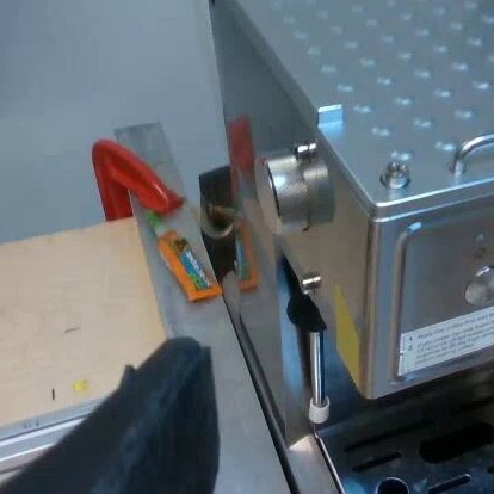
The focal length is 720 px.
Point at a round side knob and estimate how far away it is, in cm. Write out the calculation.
Position in the image: (294, 190)
Edge pixels: (285, 150), (301, 230)
Size in pixels = sqrt((301 - 285)**2 + (230 - 150)**2) = 82 px
True size ~ 3.6 cm
Distance = focal length * true size / size in pixels = 720 * 3.6 / 82 = 31.6 cm
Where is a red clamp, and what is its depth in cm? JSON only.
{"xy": [127, 178], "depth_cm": 68.8}
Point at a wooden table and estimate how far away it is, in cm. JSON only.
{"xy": [43, 315], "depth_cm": 63.2}
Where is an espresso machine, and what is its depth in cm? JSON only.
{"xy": [473, 148], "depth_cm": 24.7}
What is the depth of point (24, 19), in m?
1.086
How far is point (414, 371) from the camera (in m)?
0.293
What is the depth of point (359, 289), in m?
0.269
